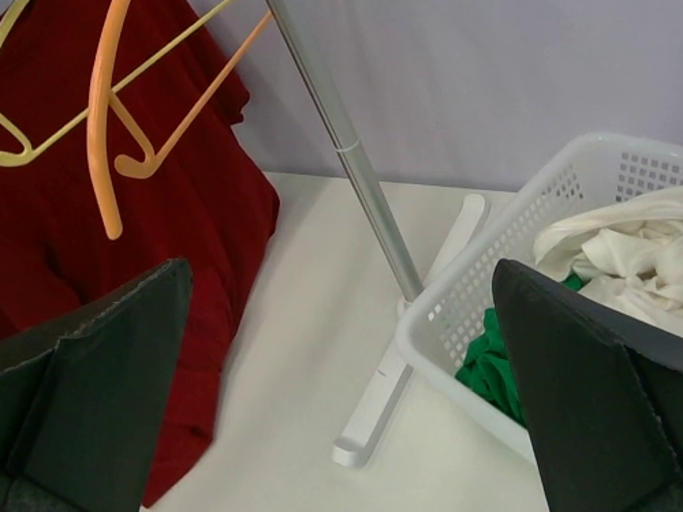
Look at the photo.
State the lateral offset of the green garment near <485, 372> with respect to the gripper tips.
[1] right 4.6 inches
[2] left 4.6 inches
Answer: [1]
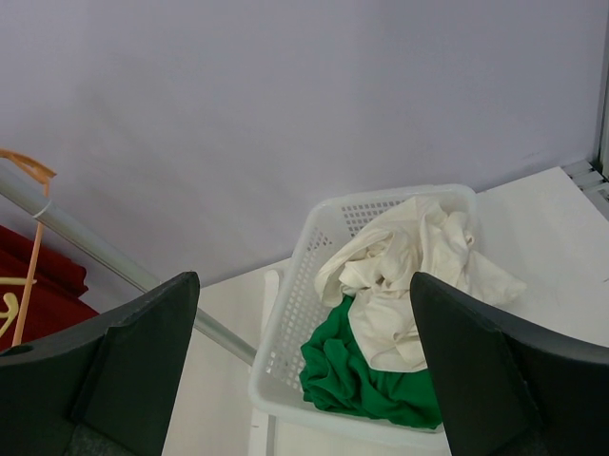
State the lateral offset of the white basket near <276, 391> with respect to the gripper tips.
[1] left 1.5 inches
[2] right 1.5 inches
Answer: [1]
